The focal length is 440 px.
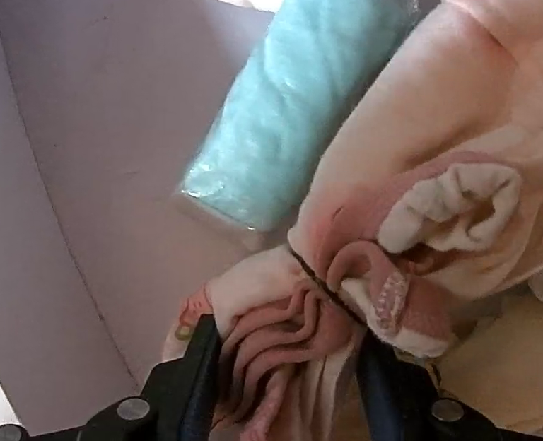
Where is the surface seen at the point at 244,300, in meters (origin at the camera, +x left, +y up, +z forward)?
(0.006, -0.016, 0.088)

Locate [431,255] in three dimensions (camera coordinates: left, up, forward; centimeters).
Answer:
(-2.8, -0.6, 7.2)

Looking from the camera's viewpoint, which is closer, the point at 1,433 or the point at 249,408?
the point at 1,433

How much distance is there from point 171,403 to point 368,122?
0.063 meters

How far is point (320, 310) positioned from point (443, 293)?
0.023 meters

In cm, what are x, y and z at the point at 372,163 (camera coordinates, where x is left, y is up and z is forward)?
(-1.8, 1.0, 7.5)

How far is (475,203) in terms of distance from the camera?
66 mm

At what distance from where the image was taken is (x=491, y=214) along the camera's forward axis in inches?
2.61

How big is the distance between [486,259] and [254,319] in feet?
0.152

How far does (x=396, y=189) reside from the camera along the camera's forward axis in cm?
7.1

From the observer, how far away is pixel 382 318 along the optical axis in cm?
6.9

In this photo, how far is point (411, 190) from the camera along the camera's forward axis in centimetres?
6.8

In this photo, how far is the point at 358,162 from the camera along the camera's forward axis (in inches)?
2.99

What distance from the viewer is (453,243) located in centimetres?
6.8

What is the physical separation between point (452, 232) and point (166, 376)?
5.9 centimetres

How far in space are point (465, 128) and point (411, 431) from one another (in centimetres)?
5.4

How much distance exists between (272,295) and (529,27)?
75 millimetres

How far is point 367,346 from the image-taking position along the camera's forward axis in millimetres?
84

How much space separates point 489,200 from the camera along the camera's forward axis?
6.5cm
